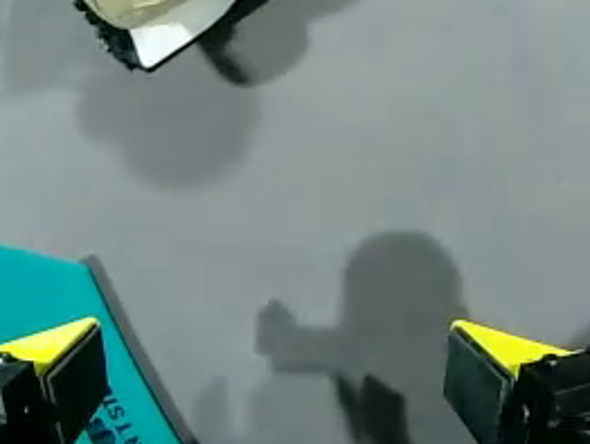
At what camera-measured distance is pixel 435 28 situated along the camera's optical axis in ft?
1.041

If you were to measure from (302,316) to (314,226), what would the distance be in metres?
0.058

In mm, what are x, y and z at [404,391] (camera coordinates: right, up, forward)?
(67, -107, 280)

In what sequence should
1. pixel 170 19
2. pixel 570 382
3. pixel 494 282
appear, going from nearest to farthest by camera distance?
pixel 570 382 → pixel 494 282 → pixel 170 19

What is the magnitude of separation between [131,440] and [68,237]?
0.158 metres

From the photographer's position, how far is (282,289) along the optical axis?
300 millimetres

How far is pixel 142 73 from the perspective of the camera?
13.38 inches

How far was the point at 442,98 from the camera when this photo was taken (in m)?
0.309

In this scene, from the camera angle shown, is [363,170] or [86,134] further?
[86,134]

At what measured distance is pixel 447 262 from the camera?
0.952ft

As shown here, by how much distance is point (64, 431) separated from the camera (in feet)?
0.273

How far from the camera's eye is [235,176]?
316 mm

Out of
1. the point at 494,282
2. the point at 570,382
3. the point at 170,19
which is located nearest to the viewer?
the point at 570,382

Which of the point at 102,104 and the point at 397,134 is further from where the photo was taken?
the point at 102,104

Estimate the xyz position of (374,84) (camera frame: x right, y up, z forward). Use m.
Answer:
(0.055, 0.094, 0.316)

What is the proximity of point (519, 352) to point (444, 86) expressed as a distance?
25.7 centimetres

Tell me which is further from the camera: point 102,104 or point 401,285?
point 102,104

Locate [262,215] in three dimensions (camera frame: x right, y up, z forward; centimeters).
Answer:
(-2.1, 0.4, 31.0)

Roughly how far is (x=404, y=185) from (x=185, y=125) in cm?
15.7

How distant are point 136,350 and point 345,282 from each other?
14.7cm

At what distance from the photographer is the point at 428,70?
31.3 centimetres

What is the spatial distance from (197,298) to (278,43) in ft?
0.619

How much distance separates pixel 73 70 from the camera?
0.349 meters
